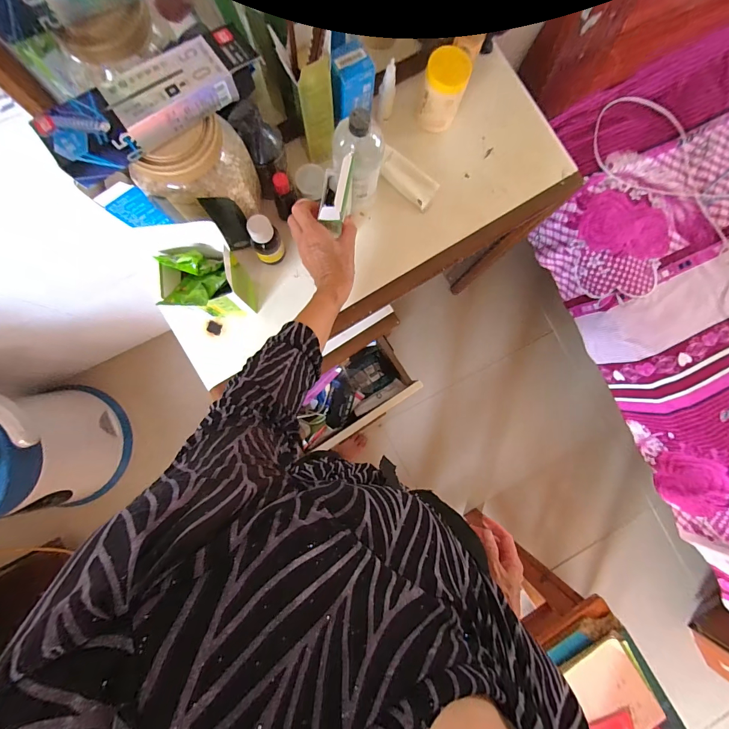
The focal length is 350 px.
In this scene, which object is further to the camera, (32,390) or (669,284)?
(32,390)

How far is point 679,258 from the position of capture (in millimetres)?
952

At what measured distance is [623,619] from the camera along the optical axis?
1.482 m

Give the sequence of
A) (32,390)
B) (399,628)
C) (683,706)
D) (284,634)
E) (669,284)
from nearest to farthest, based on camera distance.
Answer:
(284,634)
(399,628)
(669,284)
(32,390)
(683,706)

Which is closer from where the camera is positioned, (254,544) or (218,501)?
(254,544)

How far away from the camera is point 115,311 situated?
50.06 inches

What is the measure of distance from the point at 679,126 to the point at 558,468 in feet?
3.761

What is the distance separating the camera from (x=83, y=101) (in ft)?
1.101

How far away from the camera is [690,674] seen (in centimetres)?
131.6

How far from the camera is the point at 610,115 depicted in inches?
36.89

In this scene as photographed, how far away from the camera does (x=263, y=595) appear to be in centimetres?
15.3

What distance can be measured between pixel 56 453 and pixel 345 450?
0.856 m

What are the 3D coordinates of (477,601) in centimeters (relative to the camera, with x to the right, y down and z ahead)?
(7.9, 16.5, 24.2)

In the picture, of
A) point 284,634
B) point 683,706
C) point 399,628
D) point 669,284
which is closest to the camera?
point 284,634

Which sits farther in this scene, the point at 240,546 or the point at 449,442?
the point at 449,442

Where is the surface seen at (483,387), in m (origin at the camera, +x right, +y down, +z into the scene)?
(0.469, 0.089, 1.360)

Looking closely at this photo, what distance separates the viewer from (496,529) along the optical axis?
1.850ft

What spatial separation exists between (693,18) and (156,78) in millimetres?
1371

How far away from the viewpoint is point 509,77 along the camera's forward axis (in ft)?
2.134

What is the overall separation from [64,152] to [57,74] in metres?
0.302

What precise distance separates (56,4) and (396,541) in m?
0.615

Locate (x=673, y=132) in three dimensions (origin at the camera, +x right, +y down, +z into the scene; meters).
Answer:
(0.856, -0.643, 0.957)

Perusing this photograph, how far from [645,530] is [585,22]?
163.1 centimetres
